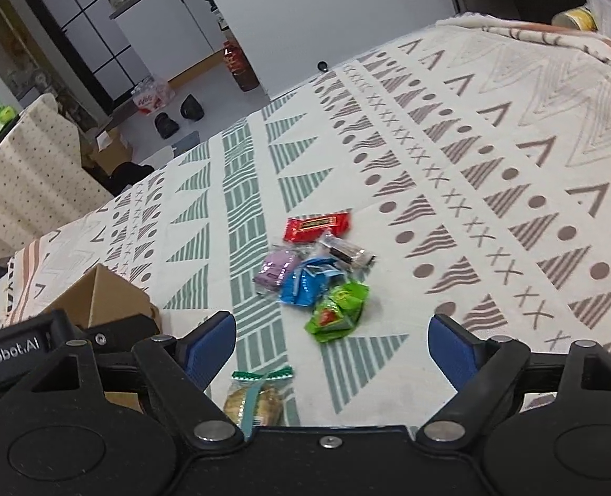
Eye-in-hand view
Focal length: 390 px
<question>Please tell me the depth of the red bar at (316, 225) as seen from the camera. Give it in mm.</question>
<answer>I'd estimate 391 millimeters.</answer>
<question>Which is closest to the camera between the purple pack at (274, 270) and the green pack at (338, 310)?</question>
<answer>The green pack is closer to the camera.</answer>
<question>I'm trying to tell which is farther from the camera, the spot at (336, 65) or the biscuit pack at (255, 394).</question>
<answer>The spot at (336, 65) is further away.</answer>
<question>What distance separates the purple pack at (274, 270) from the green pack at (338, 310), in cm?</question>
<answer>About 9.1 centimeters, straight-line.</answer>
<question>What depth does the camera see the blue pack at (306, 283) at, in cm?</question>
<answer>I'd say 33.5 centimeters.</answer>
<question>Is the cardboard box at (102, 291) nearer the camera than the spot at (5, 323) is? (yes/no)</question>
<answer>Yes</answer>
